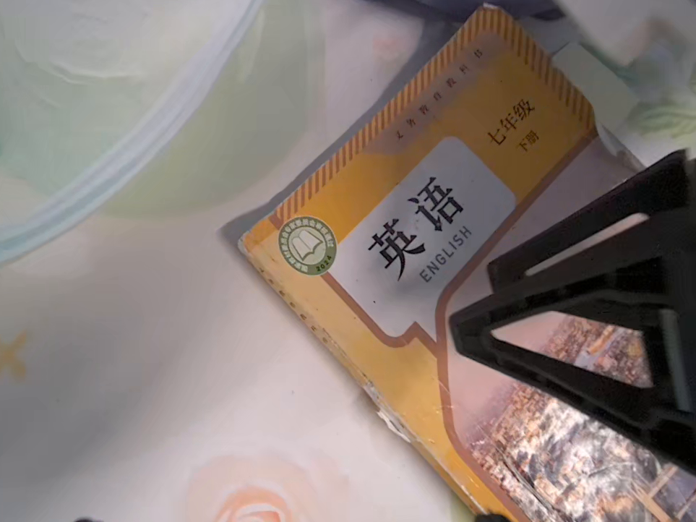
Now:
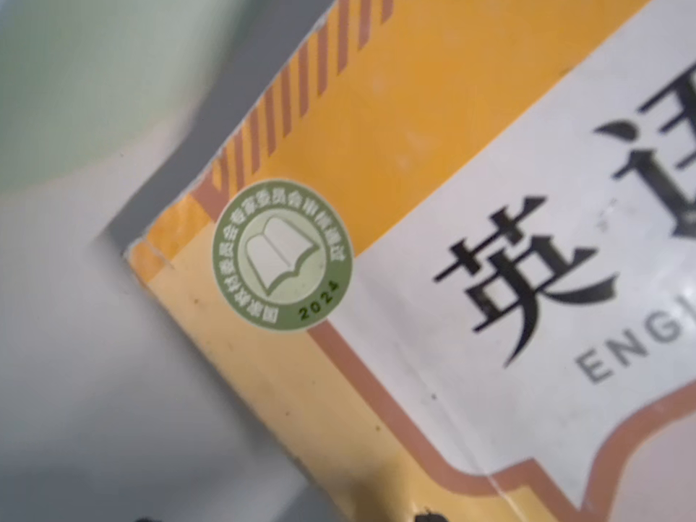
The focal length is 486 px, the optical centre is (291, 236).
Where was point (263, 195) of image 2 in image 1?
[298, 221]
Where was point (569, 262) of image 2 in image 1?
[409, 240]
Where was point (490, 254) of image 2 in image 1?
[385, 238]
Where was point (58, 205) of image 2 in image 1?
[192, 223]
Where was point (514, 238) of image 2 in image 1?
[392, 232]
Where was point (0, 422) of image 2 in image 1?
[155, 323]
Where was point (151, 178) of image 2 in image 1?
[237, 213]
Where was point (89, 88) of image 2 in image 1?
[210, 173]
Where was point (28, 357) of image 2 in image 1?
[172, 292]
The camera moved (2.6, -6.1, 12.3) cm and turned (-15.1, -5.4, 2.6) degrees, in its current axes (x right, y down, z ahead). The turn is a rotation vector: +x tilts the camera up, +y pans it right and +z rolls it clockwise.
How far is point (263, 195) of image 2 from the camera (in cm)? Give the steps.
In image 1: (298, 221)
Lens distortion: small
With the camera's turn undone = (298, 221) rotated by (15.1, 5.4, -2.6) degrees = (342, 87)
Parallax in y = 87 - 195 = -108 px
Pixels from centre = 87 - 236 = -149 px
Depth = (focal length * move down - pixels from centre * move ahead) / parallax = (486 * (-6.1) - (-149) * 12.3) / (-108) = (-2964.6 - (-1832.7)) / (-108) = -1131.9 / (-108) = 10.5 cm
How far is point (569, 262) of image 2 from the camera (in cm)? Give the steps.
In image 1: (409, 240)
Lens distortion: small
With the camera's turn undone = (409, 240) rotated by (15.1, 5.4, -2.6) degrees = (461, 100)
Parallax in y = 100 - 262 = -162 px
Pixels from centre = 100 - 236 = -136 px
Depth = (focal length * move down - pixels from centre * move ahead) / parallax = (486 * (-6.1) - (-136) * 12.3) / (-162) = (-2964.6 - (-1672.8)) / (-162) = -1291.8 / (-162) = 8.0 cm
